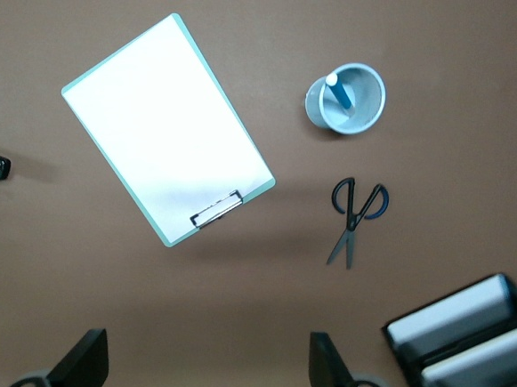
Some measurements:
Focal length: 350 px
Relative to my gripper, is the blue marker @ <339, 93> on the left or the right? right
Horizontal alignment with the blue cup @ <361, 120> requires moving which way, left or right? right
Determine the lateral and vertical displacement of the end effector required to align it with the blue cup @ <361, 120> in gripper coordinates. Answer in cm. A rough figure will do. right by 20 centimeters, up by 16 centimeters
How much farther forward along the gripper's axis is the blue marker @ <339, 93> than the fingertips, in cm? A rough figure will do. 33 centimeters
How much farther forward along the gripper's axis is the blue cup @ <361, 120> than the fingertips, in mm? 349 millimeters
